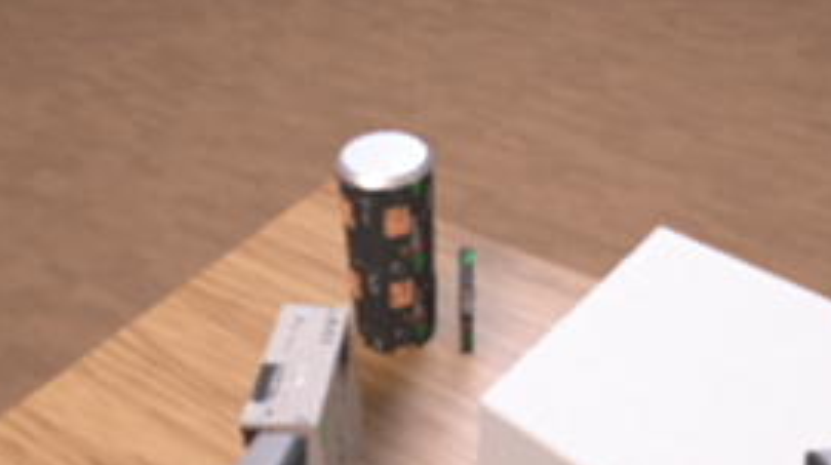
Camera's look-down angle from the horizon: 37 degrees
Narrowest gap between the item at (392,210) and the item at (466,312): 1.4 centimeters
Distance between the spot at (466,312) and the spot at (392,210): 8.7 centimeters
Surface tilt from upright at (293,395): 90 degrees
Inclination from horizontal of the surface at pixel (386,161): 1 degree
